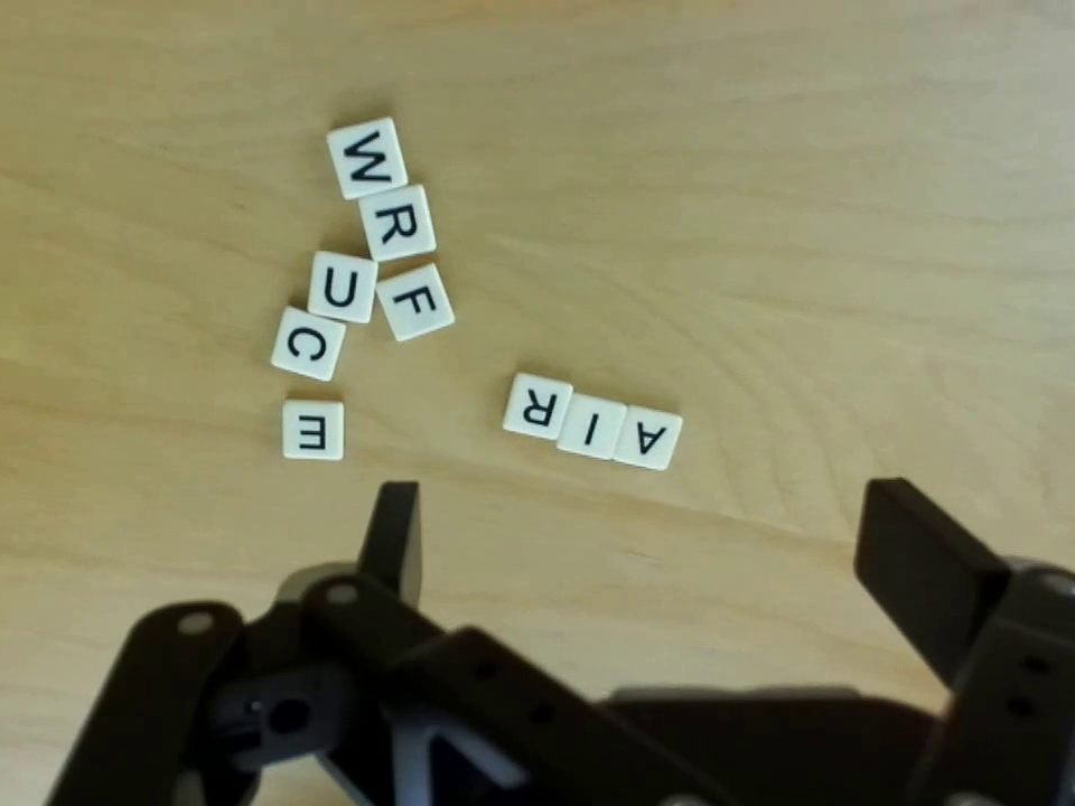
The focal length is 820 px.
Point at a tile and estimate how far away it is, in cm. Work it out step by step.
Position in the image: (367, 160)
Edge pixels: (358, 125), (375, 192)
Span in pixels = sqrt((375 - 358)^2 + (192 - 125)^2) = 69 px
Actual span: about 1.8 cm
Depth = focal length * actual span / span in pixels = 820 * 1.8 / 69 = 21.4 cm
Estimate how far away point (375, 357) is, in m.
0.252
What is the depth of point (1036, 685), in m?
0.088
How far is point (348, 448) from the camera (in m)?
0.262
